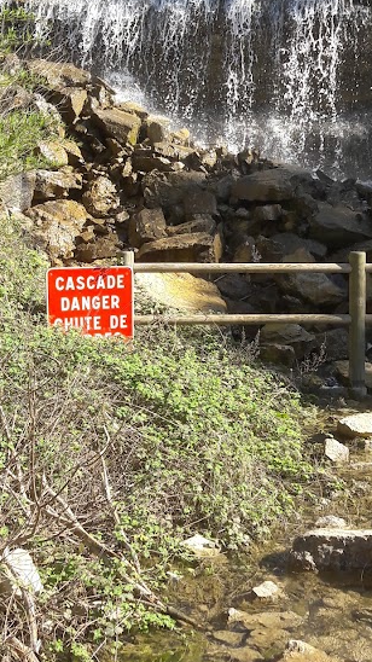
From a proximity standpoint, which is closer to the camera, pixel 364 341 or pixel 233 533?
pixel 233 533

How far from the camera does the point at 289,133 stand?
533 inches

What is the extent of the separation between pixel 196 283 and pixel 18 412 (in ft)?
16.4

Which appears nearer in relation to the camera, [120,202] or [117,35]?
[120,202]

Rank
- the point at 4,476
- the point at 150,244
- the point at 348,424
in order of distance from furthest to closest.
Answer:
the point at 150,244 > the point at 348,424 > the point at 4,476

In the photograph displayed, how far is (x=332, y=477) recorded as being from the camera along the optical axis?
18.0ft

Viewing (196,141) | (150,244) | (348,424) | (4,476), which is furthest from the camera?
(196,141)

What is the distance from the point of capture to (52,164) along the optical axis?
9916 millimetres

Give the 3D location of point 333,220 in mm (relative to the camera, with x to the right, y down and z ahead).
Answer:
(1363, -1020, 9876)

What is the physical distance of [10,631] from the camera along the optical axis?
349cm

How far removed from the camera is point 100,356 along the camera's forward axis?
4.90m

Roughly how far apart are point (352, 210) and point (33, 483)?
701 cm

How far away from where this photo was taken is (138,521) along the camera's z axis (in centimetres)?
417

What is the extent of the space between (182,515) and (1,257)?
2490 mm

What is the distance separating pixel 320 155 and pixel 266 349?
251 inches

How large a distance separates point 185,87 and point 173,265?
23.4 ft

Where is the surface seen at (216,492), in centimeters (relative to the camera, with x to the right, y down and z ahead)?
(13, 68, 464)

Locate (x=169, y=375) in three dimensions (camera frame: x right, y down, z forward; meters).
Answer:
(-0.08, 0.21, 5.16)

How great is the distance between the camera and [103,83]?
11.4 m

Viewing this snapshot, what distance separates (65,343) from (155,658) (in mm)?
1616

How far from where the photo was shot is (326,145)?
13.5 m

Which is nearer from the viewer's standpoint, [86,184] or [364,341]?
[364,341]

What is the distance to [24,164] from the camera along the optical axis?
332 inches
